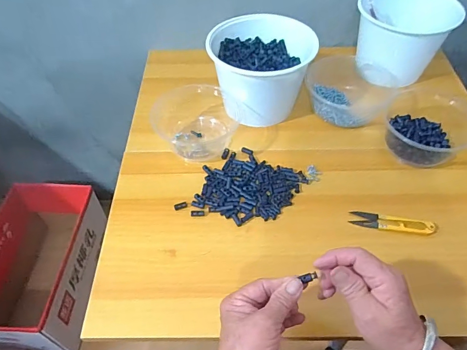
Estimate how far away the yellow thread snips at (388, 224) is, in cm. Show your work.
Edges: (349, 214), (437, 227)
Actual size ≈ 11.7 cm
Size in pixels = sqrt((437 - 349)^2 + (227 - 214)^2) = 89 px
Focal length ≈ 360 px
Distance from the camera = focal length * actual size / size in pixels = 360 * 11.7 / 89 = 47.3 cm
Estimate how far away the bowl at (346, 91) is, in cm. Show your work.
Edges: (307, 89), (398, 89)
Actual size ≈ 15.4 cm
Size in pixels = 398 - 307 = 91 px
Distance from the camera = focal length * actual size / size in pixels = 360 * 15.4 / 91 = 60.9 cm
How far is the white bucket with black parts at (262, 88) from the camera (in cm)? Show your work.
Edges: (205, 47), (319, 47)
Actual size ≈ 18.9 cm
Size in pixels = 319 - 205 = 114 px
Distance from the camera = focal length * actual size / size in pixels = 360 * 18.9 / 114 = 59.7 cm
